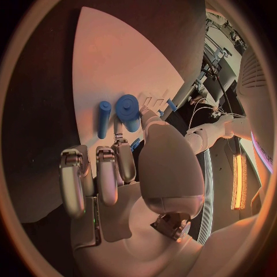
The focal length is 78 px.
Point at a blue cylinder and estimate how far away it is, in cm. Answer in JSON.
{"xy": [104, 118], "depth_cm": 8.6}
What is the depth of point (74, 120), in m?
0.073
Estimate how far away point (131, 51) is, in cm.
6.2
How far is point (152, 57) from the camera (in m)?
0.083
